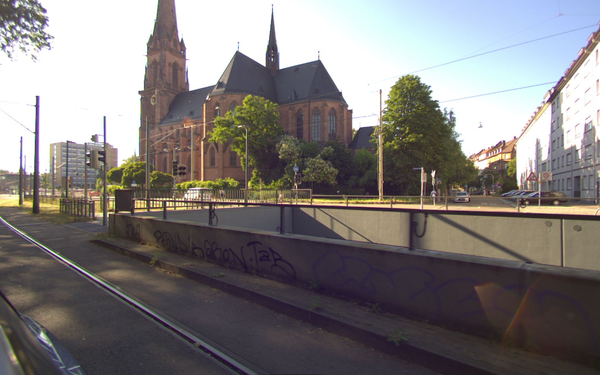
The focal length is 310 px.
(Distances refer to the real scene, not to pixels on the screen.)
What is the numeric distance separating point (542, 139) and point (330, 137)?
39200mm

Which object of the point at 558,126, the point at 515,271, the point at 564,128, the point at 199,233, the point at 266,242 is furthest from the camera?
the point at 558,126

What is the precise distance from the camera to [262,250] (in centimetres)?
1353

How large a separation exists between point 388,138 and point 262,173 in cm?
2286

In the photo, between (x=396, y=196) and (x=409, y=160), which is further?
(x=396, y=196)

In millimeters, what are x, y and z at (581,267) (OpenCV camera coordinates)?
(7376, 2030, 8049)

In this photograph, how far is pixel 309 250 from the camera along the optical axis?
1426 cm

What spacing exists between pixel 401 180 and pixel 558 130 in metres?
26.4

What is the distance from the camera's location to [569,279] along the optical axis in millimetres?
8122

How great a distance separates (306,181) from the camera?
4155cm

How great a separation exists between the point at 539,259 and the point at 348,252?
6240 mm

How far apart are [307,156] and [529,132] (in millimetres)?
61325

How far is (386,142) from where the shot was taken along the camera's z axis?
40.2 meters

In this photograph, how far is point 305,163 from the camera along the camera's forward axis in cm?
4505

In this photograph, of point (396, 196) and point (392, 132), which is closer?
point (392, 132)

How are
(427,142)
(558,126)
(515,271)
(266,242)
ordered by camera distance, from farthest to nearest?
(558,126) > (427,142) > (266,242) > (515,271)

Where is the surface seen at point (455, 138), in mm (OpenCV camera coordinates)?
(27058, -7834, 52803)

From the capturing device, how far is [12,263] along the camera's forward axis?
26.3 feet

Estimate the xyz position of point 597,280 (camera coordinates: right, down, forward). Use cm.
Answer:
(766, 233, 790)

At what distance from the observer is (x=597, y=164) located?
100ft

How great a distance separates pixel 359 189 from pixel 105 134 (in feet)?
121

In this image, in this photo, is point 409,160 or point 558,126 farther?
point 558,126

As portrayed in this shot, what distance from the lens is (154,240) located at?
23.4ft
